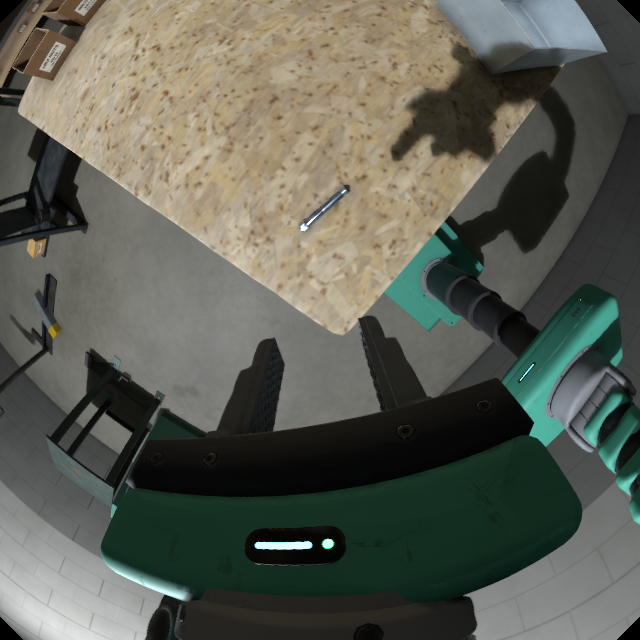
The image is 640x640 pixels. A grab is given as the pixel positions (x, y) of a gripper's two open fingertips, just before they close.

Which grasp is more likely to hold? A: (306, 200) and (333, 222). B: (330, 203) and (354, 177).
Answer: A

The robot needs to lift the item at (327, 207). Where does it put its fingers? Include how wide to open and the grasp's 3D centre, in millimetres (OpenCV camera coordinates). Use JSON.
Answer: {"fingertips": [[313, 200], [331, 218]], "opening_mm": 36, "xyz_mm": [4, -158, 353]}

